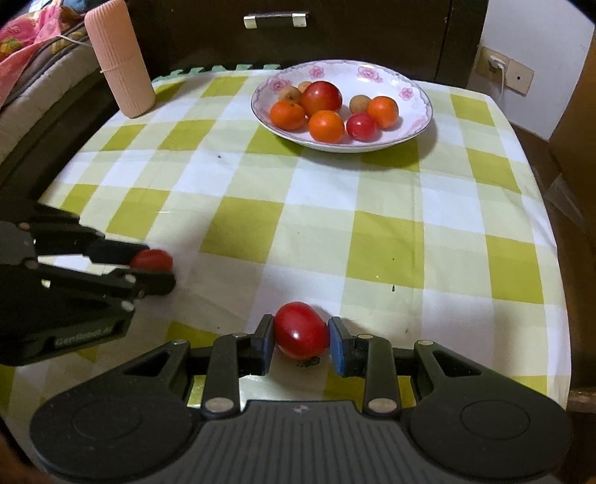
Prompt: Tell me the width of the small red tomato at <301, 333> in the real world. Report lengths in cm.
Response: 3.1

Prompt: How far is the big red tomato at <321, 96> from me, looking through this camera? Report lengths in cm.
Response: 23.2

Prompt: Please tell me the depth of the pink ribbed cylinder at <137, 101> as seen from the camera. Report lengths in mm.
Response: 297

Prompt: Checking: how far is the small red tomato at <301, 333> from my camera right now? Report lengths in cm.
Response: 13.2

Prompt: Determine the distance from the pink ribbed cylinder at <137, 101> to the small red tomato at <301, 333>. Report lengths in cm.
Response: 38.3

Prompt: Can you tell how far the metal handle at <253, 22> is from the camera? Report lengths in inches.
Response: 11.0

